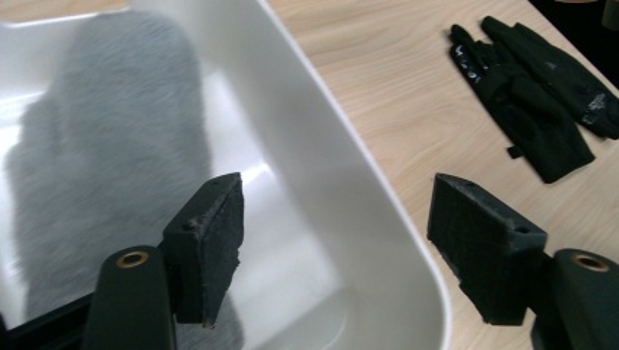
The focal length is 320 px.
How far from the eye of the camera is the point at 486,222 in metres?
0.075

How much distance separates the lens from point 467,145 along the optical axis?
12.84 inches

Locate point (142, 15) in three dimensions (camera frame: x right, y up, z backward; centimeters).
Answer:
(-11.2, 10.7, -21.0)

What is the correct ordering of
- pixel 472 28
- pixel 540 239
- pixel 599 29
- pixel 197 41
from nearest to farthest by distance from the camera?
pixel 540 239
pixel 197 41
pixel 472 28
pixel 599 29

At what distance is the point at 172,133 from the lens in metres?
0.234

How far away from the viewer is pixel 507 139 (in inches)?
13.63

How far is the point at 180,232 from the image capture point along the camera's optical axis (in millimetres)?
67

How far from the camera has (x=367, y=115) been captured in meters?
0.306

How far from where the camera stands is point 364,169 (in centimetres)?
17.1

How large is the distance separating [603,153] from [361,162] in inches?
15.41

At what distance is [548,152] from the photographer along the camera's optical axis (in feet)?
1.104

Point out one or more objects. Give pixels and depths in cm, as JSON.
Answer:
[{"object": "grey fuzzy mitten", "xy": [110, 146], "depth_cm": 21.7}]

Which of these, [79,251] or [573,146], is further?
[573,146]

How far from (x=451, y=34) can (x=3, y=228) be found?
459 mm

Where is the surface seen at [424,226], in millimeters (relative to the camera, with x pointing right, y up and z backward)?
(98, -44, -272)

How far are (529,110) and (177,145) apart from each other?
1.224 ft

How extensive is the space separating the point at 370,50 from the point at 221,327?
30.1 cm

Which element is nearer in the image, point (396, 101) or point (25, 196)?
point (25, 196)
